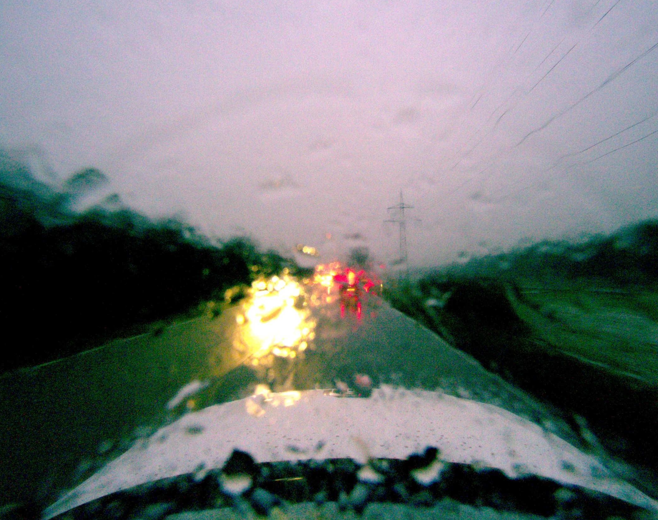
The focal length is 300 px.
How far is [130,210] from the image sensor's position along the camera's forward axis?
53.0ft

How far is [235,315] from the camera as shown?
1197 centimetres

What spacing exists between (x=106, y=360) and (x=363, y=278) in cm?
1607

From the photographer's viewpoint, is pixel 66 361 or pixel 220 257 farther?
pixel 220 257

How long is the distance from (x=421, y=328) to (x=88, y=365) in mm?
7638

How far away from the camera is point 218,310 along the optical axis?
15127mm

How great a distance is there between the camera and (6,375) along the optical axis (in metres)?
5.23

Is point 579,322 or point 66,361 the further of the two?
point 579,322

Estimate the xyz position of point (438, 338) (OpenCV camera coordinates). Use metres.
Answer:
(2.61, 1.85, 7.01)

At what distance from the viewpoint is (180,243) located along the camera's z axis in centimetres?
2114

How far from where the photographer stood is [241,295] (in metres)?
28.7

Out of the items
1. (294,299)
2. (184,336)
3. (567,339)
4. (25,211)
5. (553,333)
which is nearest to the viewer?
(184,336)

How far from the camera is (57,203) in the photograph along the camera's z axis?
1260cm

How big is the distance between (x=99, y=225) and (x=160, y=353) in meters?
11.2

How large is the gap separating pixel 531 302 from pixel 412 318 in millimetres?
5036

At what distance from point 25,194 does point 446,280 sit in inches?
783

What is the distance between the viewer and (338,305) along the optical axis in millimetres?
20359

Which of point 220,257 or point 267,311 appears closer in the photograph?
point 267,311

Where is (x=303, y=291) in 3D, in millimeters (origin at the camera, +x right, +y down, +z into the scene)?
(-1407, 1777, 17104)

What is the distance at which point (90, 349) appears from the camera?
6.78 meters

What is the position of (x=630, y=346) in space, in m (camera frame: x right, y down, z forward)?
(18.26, 5.17, 17.33)

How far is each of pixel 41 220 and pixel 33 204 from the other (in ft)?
1.78

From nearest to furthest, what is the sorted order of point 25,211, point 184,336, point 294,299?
point 184,336 < point 25,211 < point 294,299
